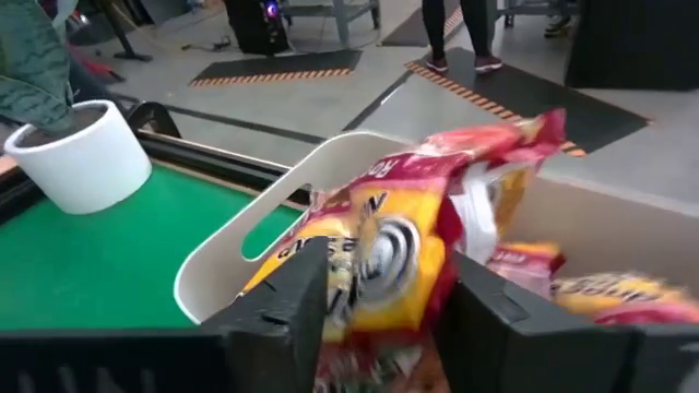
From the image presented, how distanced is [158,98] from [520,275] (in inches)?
129.69

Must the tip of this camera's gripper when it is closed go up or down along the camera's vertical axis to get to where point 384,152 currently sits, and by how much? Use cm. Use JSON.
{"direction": "up", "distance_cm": 4.4}

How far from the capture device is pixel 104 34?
422.5 cm

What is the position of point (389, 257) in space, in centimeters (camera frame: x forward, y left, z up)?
(9.1, -1.1, -1.6)

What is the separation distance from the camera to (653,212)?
0.463 feet

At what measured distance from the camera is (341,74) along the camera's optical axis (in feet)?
8.672

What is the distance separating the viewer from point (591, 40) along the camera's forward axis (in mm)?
1815

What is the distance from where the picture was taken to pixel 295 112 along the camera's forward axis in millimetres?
2298

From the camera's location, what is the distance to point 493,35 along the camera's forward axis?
96.26 inches

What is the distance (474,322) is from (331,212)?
0.243 ft

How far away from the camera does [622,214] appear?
148 mm

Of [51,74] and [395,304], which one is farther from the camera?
[51,74]

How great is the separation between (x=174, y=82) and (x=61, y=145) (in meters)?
3.222

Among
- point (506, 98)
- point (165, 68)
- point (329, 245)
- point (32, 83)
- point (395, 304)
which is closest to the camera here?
point (395, 304)

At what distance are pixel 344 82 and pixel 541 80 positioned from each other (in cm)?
124.8

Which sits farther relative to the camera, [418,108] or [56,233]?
[418,108]

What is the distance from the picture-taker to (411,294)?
0.278 ft

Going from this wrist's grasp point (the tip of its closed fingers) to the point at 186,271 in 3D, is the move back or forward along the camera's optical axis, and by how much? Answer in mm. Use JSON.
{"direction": "forward", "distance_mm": 46}

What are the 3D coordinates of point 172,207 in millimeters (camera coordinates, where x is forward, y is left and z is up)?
(328, 161, -12)

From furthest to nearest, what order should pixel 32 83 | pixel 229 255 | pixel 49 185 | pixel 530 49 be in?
1. pixel 530 49
2. pixel 49 185
3. pixel 32 83
4. pixel 229 255

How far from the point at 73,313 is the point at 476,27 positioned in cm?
263.0

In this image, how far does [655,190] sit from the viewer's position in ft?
4.387

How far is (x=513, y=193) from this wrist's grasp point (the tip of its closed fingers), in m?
0.064

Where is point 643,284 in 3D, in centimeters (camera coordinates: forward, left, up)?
(11.1, -9.3, -2.8)

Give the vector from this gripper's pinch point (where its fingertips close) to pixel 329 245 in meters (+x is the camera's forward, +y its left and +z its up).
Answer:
(0.001, 0.016, 0.003)

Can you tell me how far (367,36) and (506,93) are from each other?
1578 millimetres

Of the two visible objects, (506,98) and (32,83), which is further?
(506,98)
